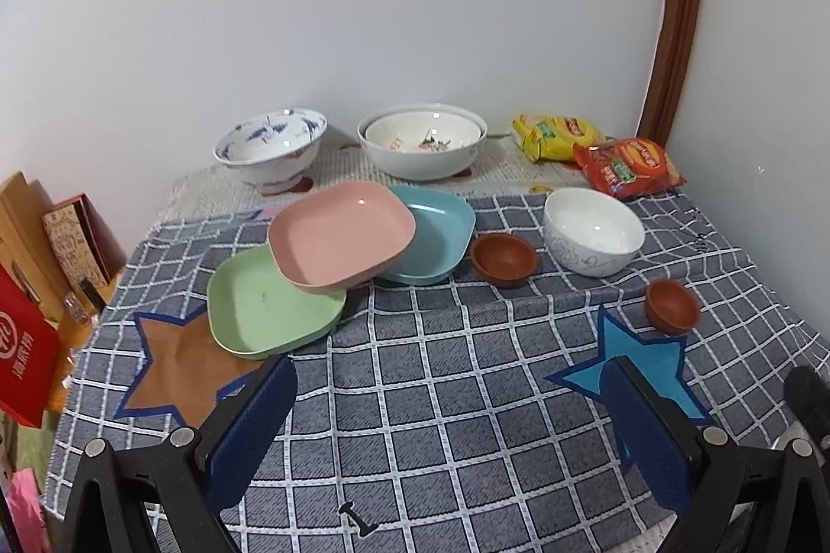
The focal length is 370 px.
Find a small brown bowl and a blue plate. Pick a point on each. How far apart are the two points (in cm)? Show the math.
Small brown bowl: pixel (503, 258), depth ~ 40.4 cm
Blue plate: pixel (435, 230), depth ~ 43.8 cm
Offset in the image plane ~ 8.3 cm
Depth offset = 43.8 - 40.4 = 3.4 cm
Total distance = sqrt(offset in the image plane**2 + depth offset**2) = sqrt(8.3**2 + 3.4**2) = 9.0 cm
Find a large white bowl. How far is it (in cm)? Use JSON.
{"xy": [421, 139], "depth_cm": 60.0}
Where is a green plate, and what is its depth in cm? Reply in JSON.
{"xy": [267, 302], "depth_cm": 34.8}
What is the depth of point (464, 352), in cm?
32.1
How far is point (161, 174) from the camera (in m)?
0.532
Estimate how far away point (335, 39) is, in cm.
49.7
